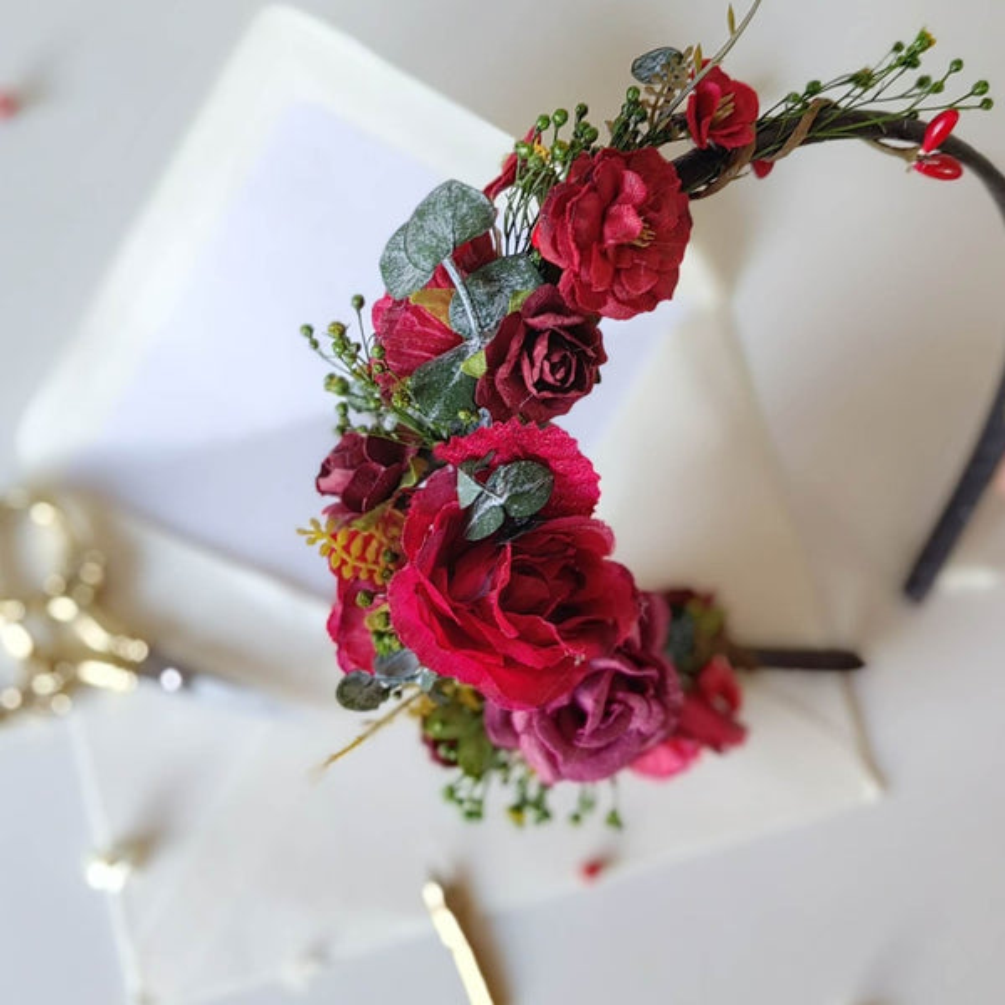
[request] The green leaf seen at [432, 235] length?
[reply] I make the green leaf seen at [432, 235] about 30 millimeters.
[request] Tell me if the deep pink rose seen at [508, 600] would slide into a 100 millimeters opening without touching the sides.
[reply] yes
[request] how wide would u say the burgundy flower bud seen at [364, 471] is
[reply] 19 millimeters, roughly.
